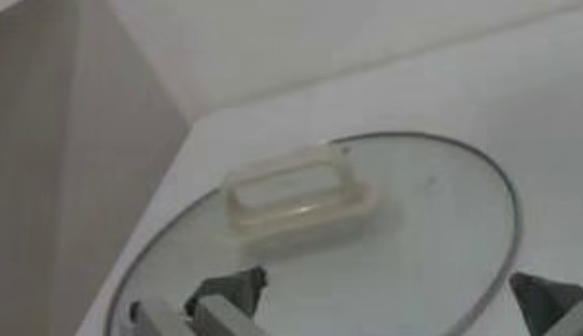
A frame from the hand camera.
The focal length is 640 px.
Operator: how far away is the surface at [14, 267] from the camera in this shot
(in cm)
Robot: Approximately 88.6 centimetres.
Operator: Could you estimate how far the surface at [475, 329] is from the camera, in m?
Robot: Approximately 0.324 metres.
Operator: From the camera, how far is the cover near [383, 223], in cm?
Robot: Approximately 42.3 centimetres.
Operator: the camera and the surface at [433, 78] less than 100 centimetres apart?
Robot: Yes.
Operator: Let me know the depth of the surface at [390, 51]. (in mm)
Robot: Approximately 673 millimetres.
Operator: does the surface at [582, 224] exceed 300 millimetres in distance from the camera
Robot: Yes.
